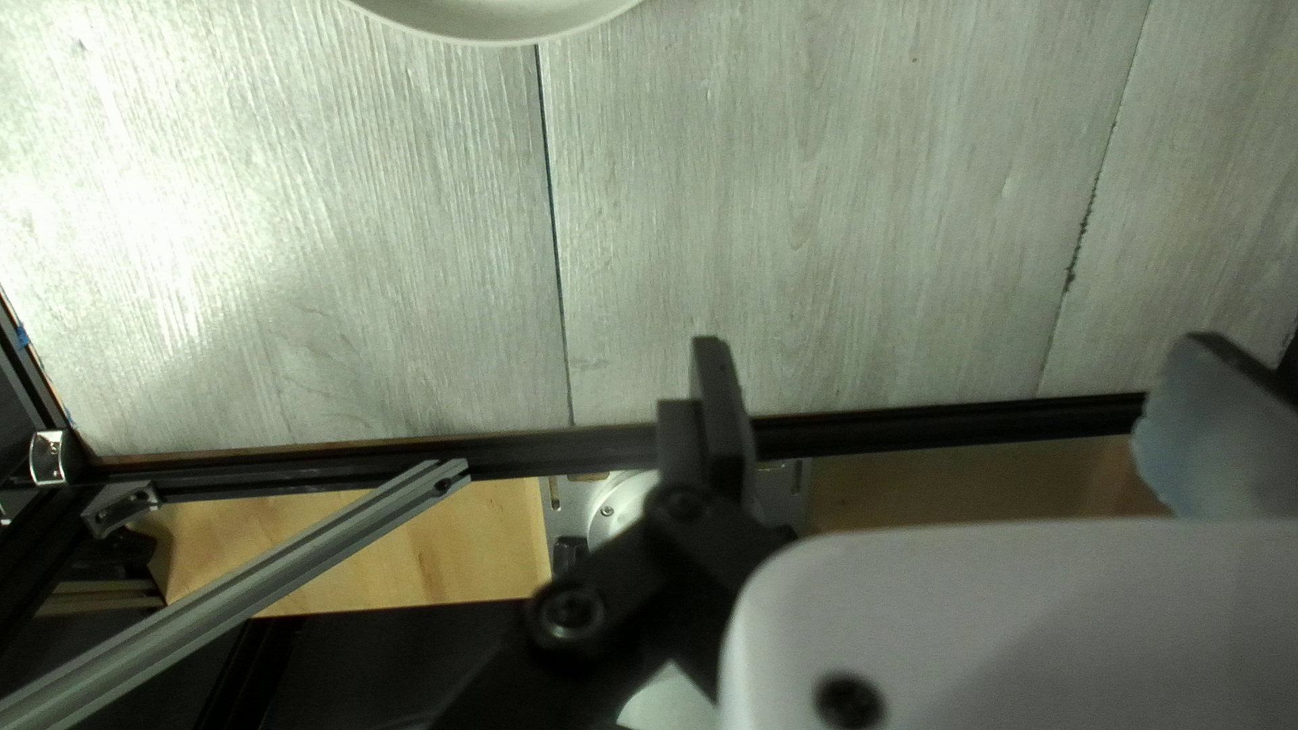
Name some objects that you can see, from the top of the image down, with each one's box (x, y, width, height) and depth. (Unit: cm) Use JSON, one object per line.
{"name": "silver corner bracket", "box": [28, 430, 58, 58], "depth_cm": 46.1}
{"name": "silver corner bracket", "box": [81, 481, 81, 58], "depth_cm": 45.2}

